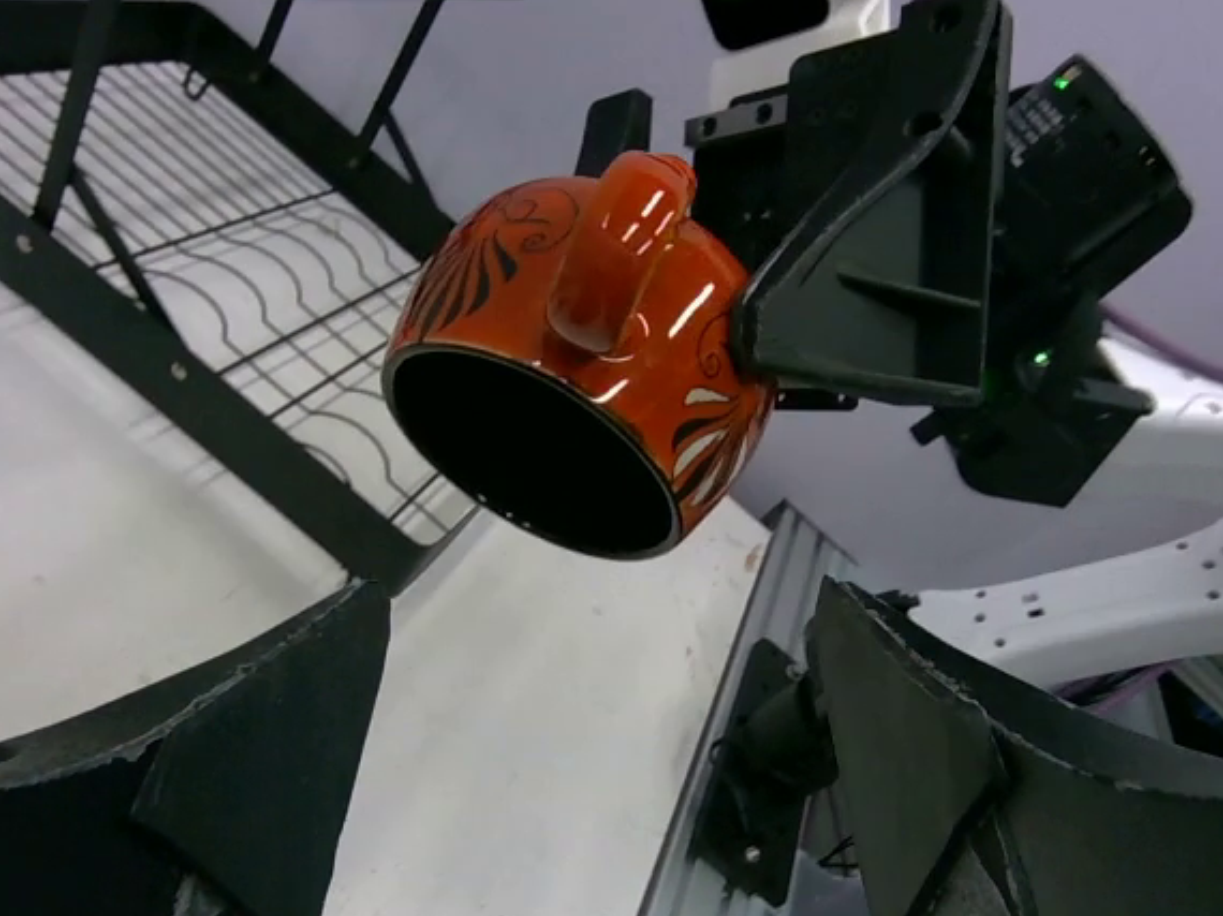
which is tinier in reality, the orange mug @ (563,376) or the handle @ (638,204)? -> The handle.
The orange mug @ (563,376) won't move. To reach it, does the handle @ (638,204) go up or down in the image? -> Down.
